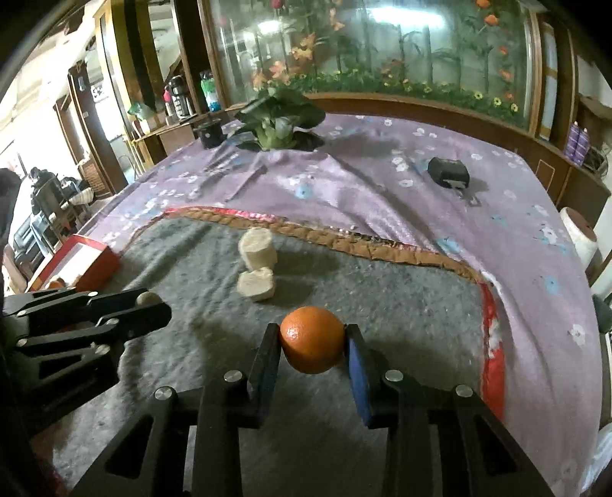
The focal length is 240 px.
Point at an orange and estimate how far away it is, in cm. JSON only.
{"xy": [311, 332], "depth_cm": 10.5}
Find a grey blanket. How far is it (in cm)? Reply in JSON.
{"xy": [421, 316], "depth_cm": 14.3}
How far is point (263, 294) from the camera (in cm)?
16.0
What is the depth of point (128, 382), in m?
0.128
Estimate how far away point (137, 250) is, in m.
0.236
